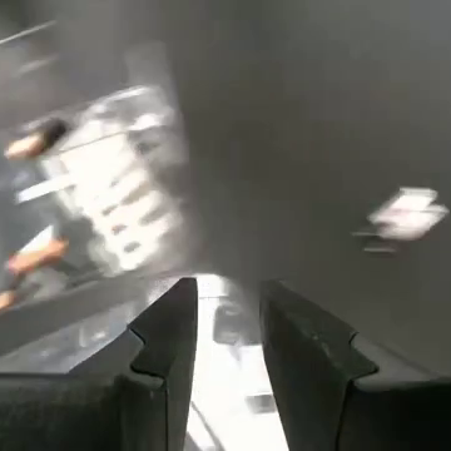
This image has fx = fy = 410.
Along where the gripper points, the separation between its tips and the bins at [117, 201] is 0.205 m.
The TCP must translate sideways to align with the bins at [117, 201], by 0.069 m left.
